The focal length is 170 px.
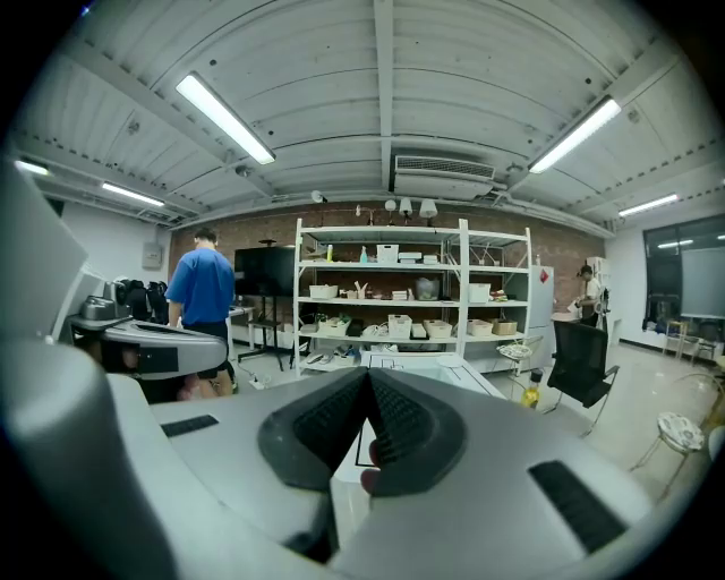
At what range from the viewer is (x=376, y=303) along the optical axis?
1.987 m

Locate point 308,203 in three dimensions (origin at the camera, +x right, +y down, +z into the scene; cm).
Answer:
(-99.2, -143.6, 271.3)

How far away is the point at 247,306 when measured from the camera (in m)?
2.871

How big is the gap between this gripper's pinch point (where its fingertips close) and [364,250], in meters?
1.954

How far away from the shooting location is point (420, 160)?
5.664 feet

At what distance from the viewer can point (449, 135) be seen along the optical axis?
57.82 inches

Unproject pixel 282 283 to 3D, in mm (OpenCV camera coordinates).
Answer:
(-1233, -40, 2386)

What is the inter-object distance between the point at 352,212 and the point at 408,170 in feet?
3.691

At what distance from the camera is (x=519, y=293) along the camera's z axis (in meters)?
1.958

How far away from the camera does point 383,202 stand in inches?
103.05

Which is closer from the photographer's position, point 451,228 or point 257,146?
point 257,146

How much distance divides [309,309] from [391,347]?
1299 millimetres

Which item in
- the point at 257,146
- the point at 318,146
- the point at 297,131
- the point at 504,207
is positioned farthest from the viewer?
the point at 504,207

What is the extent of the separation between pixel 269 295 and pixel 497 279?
140.90 inches

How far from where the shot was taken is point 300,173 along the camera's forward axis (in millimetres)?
2365

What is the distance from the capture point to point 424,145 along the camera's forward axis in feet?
5.603

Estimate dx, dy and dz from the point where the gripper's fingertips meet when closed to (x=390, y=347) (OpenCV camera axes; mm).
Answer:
(288, 659, 1830)

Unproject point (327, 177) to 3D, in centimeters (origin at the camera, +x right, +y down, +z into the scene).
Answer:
(-62.6, -178.8, 250.0)

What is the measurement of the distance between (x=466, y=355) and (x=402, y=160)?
2.867 m

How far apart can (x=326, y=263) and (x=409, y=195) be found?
166.3 cm

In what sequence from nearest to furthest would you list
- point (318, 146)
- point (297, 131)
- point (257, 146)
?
point (257, 146) < point (297, 131) < point (318, 146)

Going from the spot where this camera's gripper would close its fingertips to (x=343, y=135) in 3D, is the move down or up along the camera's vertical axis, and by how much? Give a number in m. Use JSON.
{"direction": "up", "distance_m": 1.845}

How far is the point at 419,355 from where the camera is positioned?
101.3cm

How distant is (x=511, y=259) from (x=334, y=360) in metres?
3.187

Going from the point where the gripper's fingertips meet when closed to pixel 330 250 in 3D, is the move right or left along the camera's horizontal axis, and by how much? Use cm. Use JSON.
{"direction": "left", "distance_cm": 45.5}

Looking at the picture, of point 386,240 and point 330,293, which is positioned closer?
point 330,293
